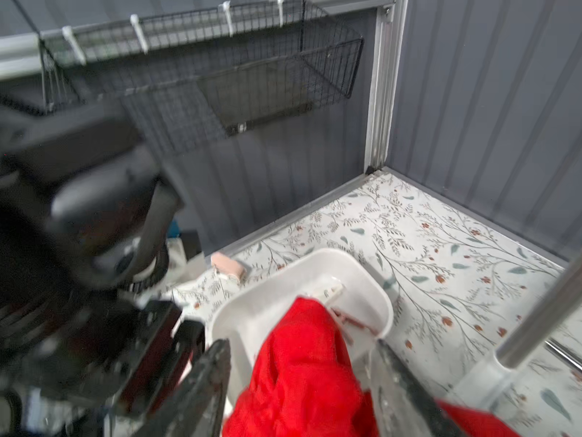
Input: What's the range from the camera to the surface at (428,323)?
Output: Depth: 374 mm.
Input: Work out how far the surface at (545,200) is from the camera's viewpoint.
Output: 419 mm or so.
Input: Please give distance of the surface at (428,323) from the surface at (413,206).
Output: Roughly 276 mm in a straight line.
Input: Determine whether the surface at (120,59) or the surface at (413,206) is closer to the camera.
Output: the surface at (120,59)
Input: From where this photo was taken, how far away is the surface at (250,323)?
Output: It's 401 mm away.
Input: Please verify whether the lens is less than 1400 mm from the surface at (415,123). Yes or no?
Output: Yes
